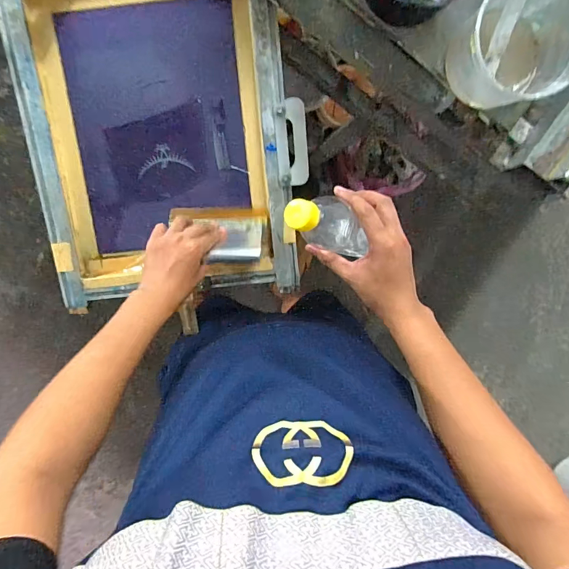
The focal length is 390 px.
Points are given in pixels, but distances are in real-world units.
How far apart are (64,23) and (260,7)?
297mm

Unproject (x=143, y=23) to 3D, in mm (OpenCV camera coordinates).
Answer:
(-216, -398, 570)

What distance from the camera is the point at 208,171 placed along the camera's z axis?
62.6 centimetres

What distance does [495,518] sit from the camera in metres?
0.361

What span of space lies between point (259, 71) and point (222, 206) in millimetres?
212

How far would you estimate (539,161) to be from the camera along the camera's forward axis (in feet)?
1.783

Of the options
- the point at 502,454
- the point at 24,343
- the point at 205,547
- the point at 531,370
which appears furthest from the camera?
the point at 531,370

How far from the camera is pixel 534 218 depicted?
151.3 centimetres

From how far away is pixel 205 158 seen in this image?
24.39 inches

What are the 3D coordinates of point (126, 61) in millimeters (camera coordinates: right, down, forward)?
(-249, -348, 581)

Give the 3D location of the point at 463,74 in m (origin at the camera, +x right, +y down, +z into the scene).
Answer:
(0.218, -0.260, 0.497)

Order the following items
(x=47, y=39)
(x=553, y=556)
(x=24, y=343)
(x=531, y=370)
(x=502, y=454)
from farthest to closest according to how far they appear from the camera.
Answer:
(x=531, y=370) > (x=24, y=343) > (x=47, y=39) > (x=502, y=454) > (x=553, y=556)

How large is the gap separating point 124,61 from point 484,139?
551 mm

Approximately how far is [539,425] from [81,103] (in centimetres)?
186.3

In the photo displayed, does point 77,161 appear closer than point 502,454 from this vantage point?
No

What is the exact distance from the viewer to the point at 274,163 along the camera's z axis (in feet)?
1.981

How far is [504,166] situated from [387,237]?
0.908ft

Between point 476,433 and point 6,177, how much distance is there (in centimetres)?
151.2

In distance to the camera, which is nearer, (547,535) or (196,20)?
(547,535)

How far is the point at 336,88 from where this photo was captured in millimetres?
616

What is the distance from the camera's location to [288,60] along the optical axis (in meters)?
0.605

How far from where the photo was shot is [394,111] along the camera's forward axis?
0.611 meters

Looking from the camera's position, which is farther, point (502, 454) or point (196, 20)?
point (196, 20)
